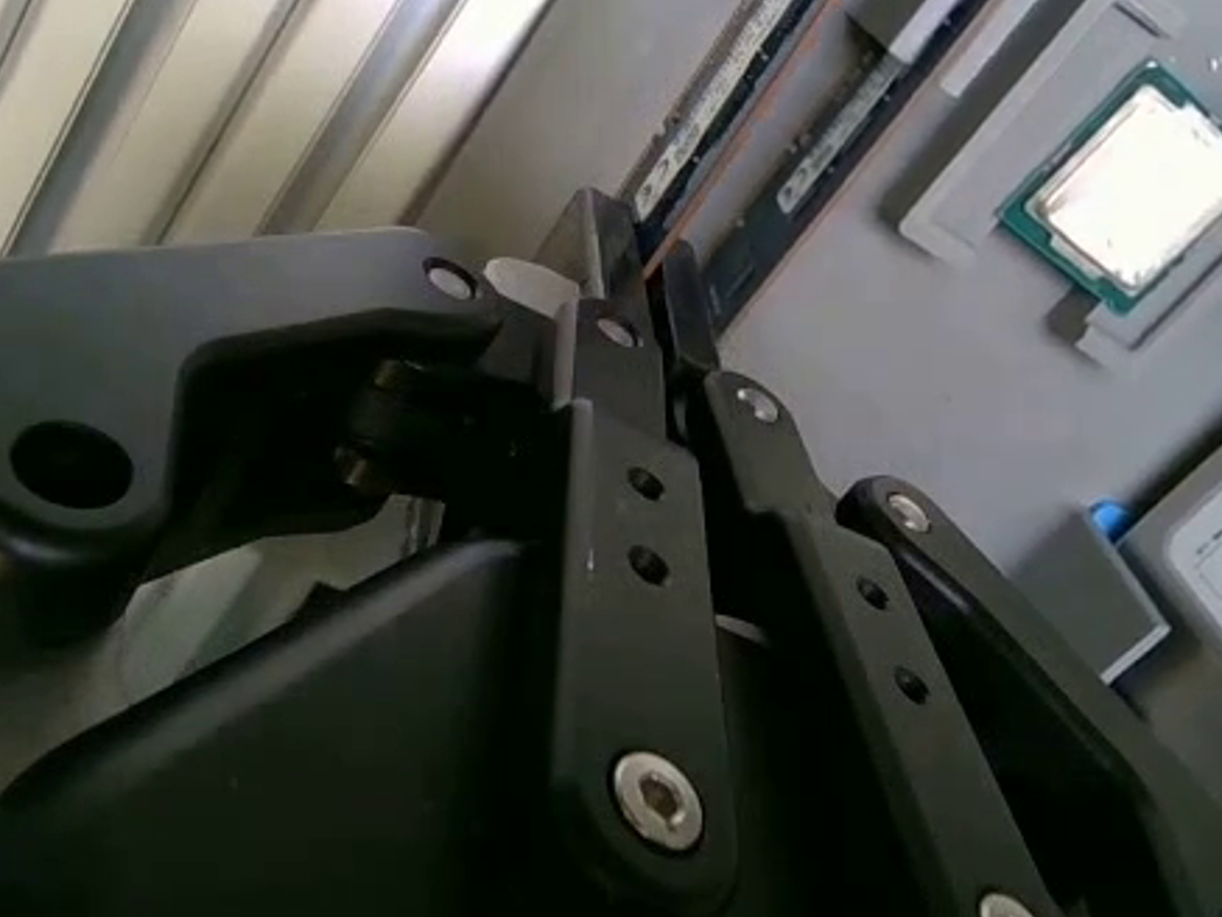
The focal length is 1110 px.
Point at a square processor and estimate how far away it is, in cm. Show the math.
Position in the image: (1150, 174)
Endpoints: (1061, 266), (1209, 118)
Size in pixels = √((1209 − 1061)² + (266 − 118)²) = 209 px
Physical size ≈ 3.6 cm
Distance = focal length × physical size / size in pixels = 1110 × 3.6 / 209 = 19.1 cm
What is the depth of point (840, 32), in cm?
19.7
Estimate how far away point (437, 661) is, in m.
0.073
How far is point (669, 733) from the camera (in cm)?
6.7
